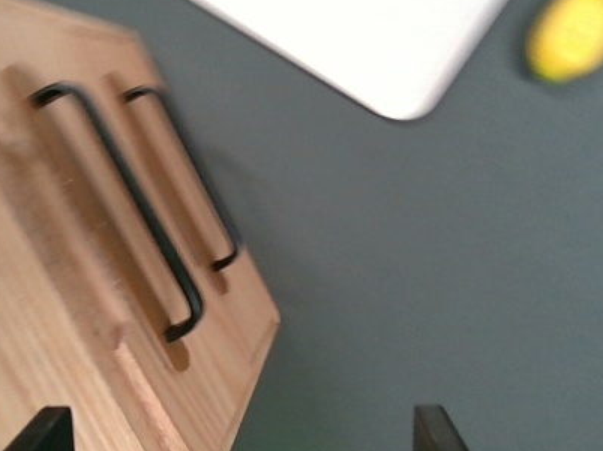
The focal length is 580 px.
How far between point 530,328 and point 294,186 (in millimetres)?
285

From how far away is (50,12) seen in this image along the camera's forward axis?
1.372 feet

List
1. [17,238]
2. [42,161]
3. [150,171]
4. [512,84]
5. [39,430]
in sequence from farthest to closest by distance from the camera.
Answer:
[512,84], [150,171], [42,161], [17,238], [39,430]

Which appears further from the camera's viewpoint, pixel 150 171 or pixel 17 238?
pixel 150 171

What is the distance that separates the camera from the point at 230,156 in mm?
603

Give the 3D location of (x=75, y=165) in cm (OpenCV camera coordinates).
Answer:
(-13.8, -3.7, 34.5)

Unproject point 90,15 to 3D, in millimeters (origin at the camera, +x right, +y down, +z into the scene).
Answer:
(-220, -219, 586)

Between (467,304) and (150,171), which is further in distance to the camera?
(467,304)

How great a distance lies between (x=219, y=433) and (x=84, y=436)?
3.75 inches

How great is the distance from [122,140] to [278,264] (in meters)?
0.241

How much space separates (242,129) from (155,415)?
347 millimetres

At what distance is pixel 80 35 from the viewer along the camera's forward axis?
45.1cm

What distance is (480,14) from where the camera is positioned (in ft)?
1.790

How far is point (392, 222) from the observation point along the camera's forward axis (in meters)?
0.599

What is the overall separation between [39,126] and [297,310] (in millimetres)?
370

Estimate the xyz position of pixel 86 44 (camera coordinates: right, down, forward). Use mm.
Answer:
(-174, -147, 456)

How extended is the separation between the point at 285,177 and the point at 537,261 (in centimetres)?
26.9

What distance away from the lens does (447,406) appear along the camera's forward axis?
638 mm

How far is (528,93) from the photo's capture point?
1.830 ft

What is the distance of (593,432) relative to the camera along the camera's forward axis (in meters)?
0.626

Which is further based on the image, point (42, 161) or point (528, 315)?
point (528, 315)

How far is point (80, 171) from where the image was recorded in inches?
13.70

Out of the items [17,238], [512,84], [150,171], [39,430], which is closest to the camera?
[39,430]
